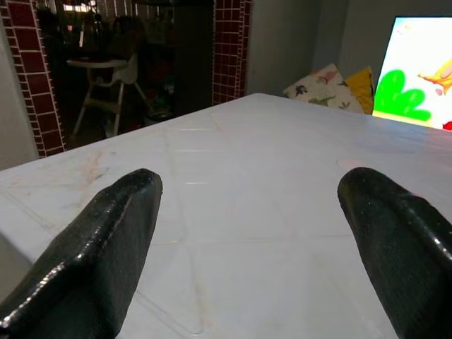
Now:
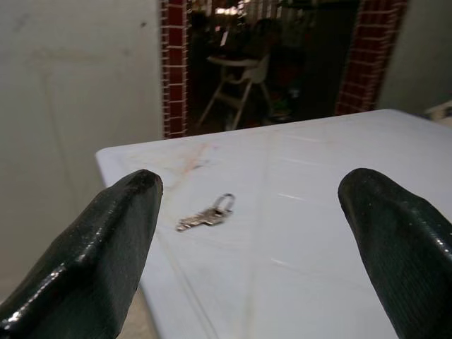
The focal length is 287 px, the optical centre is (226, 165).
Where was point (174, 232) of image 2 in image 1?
hidden
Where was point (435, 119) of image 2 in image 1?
[291, 96]
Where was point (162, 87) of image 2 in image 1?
[23, 98]
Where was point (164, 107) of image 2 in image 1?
[31, 122]
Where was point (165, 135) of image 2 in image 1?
[40, 153]
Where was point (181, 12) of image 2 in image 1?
[29, 10]
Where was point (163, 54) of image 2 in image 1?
[15, 59]
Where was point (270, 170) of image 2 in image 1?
[175, 164]
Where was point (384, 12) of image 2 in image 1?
[235, 9]
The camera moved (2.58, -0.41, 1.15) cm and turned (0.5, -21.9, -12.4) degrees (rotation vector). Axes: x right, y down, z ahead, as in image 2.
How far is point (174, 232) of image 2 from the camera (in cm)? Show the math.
Same point in image 1: hidden, so can't triangulate
Depth by eye ≈ 28.4 cm
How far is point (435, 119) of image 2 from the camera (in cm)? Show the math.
Same point in image 1: (291, 96)
Lens distortion: small
With the camera's turn undone = (291, 96) rotated by (-0.5, 21.9, 12.4) degrees = (440, 117)
Parallax in x = 440 - 435 = 5 px, too small to triangulate
Depth by eye ≈ 108.4 cm
